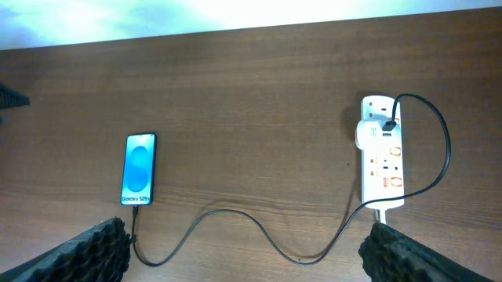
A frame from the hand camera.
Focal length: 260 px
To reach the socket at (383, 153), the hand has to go right.
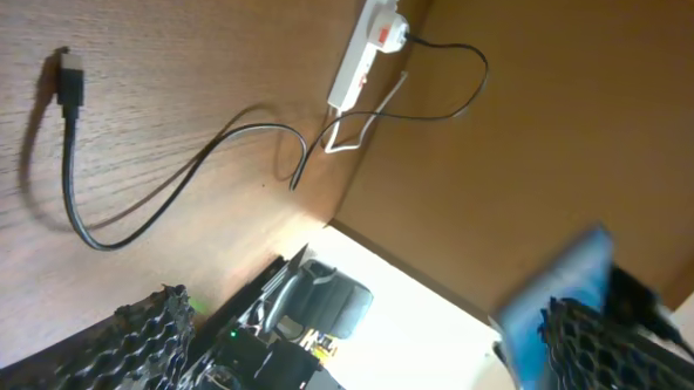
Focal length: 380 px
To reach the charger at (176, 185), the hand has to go left.
